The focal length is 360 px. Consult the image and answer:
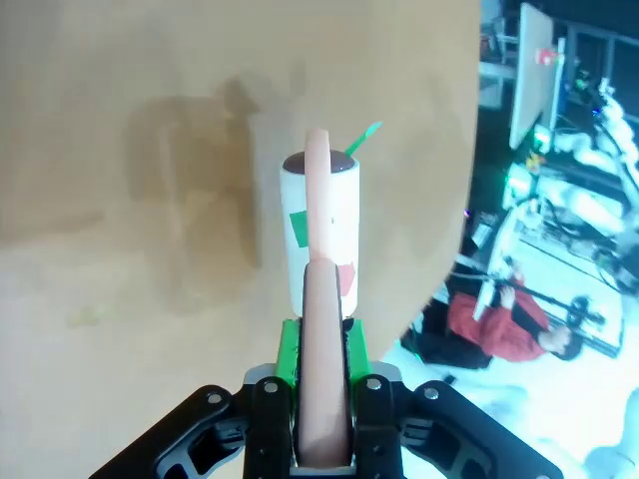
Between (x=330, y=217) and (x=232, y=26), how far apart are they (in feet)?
0.406

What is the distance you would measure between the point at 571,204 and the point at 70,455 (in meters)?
1.714

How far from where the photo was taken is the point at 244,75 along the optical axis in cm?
19.6

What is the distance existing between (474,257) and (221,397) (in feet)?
6.091

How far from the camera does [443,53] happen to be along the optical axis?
39.1 cm

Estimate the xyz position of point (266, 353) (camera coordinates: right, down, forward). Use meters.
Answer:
(-0.046, 0.096, 0.307)

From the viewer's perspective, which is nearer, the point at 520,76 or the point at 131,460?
the point at 131,460

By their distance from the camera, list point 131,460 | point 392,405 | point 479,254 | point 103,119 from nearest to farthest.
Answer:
point 131,460
point 392,405
point 103,119
point 479,254

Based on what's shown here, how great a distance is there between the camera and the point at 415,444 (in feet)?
0.327

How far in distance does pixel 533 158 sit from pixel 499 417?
1.630m

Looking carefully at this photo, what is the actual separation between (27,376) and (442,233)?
585 mm

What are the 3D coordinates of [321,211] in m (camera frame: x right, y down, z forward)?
(0.002, -0.016, 0.168)

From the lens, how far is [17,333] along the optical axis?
133mm

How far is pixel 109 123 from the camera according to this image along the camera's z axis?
14.5 centimetres

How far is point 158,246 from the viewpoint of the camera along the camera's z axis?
0.191 metres

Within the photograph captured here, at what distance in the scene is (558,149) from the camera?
184.0 centimetres

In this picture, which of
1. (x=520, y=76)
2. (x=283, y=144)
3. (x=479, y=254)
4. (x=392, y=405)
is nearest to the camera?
(x=392, y=405)

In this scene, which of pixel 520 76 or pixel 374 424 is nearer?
pixel 374 424

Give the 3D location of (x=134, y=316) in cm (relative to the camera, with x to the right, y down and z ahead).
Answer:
(-10.8, 4.2, 19.1)

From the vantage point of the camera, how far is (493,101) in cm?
185.3

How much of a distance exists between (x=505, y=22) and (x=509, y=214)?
7.327ft

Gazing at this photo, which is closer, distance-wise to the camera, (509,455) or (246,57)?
(509,455)

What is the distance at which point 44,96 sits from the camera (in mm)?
115
